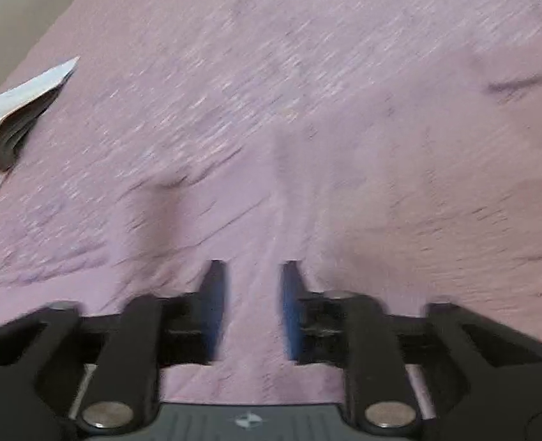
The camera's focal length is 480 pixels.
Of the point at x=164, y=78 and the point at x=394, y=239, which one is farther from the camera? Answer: The point at x=164, y=78
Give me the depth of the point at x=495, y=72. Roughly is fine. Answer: 24 centimetres
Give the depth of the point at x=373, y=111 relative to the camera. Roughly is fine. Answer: 26 centimetres
